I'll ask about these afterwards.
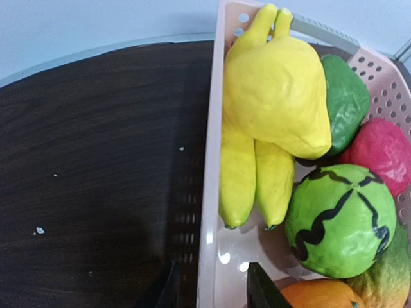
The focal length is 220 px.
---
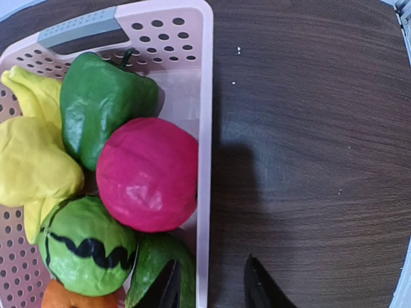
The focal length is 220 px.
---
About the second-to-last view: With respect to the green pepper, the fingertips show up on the left side of the frame.
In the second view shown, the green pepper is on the left.
